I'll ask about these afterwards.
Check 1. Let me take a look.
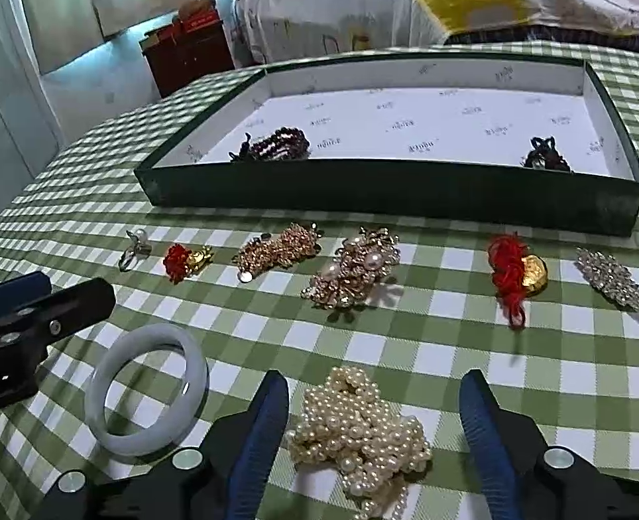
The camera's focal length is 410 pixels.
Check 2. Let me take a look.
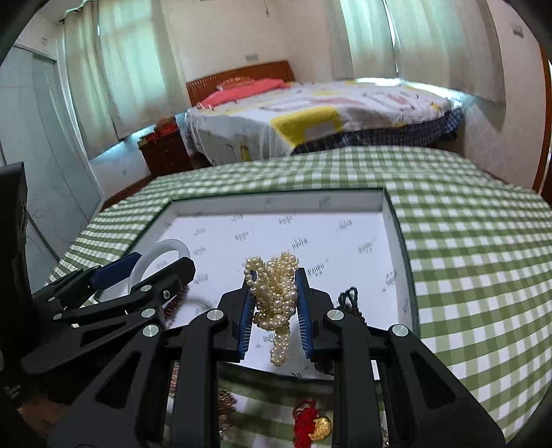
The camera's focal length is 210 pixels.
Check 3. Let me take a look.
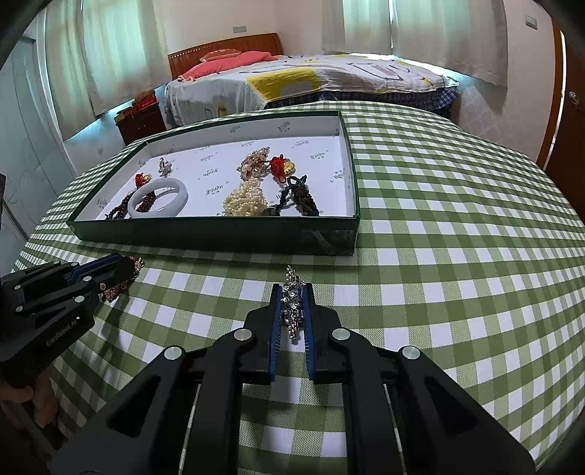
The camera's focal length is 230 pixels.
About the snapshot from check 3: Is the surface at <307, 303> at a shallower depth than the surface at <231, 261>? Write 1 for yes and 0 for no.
1
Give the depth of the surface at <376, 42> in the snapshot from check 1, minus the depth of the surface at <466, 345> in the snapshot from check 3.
61.5cm.
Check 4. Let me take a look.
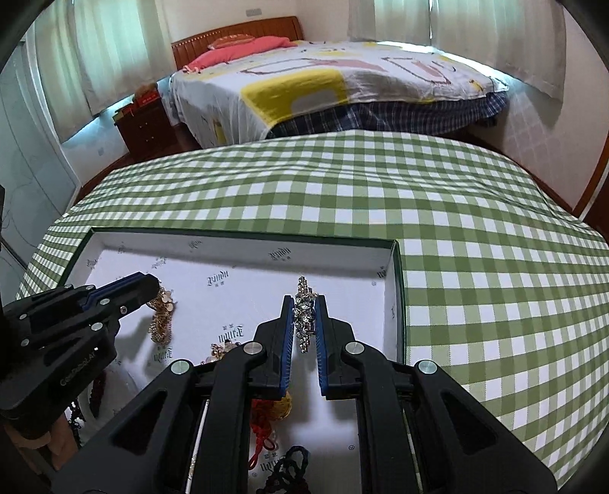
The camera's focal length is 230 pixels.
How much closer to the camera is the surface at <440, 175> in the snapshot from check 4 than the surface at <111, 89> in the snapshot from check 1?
195.4cm.
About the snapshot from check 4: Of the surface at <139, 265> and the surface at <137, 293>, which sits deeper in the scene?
The surface at <139, 265>.
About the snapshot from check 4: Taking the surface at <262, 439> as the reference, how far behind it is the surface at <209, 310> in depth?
6.5cm.
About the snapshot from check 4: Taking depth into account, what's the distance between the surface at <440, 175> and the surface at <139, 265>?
36.3cm.
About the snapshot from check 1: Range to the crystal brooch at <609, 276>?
15.0cm.
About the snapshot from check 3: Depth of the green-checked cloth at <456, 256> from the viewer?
13.4cm.
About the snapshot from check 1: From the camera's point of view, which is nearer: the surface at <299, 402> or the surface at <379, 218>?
The surface at <299, 402>.
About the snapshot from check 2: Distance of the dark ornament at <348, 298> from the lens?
16.5cm.
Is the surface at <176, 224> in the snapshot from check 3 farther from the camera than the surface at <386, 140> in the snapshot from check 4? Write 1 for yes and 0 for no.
0
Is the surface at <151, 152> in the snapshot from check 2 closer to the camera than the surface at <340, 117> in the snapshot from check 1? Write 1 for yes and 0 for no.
0
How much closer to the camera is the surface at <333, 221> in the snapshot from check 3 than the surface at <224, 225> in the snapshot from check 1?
13.8cm.
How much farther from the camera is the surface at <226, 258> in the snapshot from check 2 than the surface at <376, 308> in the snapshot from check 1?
6.5cm.
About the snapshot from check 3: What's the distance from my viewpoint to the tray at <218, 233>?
14.4cm.
